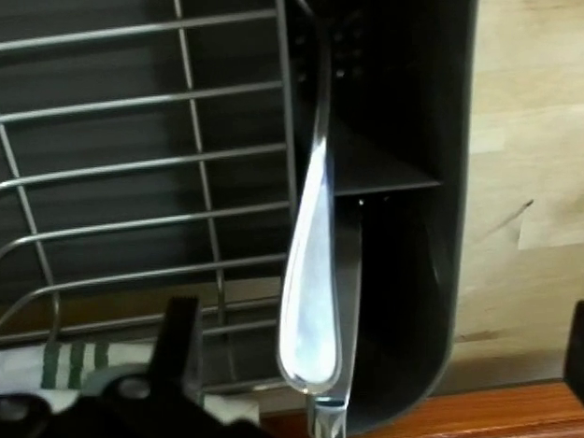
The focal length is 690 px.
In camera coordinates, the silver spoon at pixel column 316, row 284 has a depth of 8.2 in.
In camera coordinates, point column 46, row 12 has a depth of 10.9 in.
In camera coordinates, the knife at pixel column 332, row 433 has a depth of 10.2 in.
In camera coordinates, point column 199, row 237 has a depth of 13.4 in.
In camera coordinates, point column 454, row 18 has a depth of 7.7 in.
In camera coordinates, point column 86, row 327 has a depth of 13.4 in.
